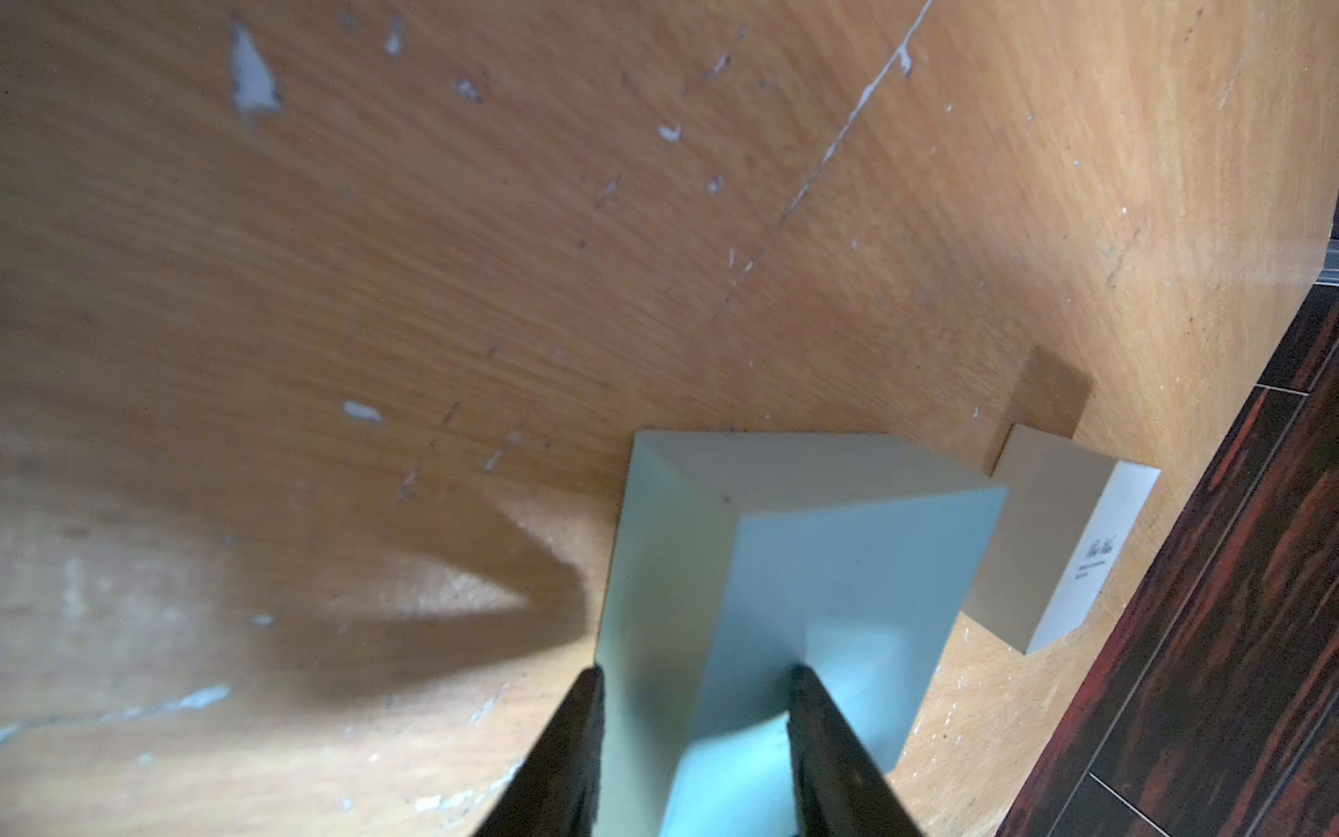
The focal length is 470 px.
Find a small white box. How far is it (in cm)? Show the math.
Position in the image: (1076, 492)
Edges: (1003, 639), (1086, 450)
Size in the image = √((1086 − 1003)² + (639 − 450)²) = 206 px
Real size ≈ 7.9 cm
Depth = focal length × real size ÷ size in the image = 470 × 7.9 ÷ 206 = 18.0 cm
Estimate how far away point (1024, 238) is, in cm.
15.2
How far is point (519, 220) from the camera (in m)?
0.072
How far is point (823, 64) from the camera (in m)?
0.092
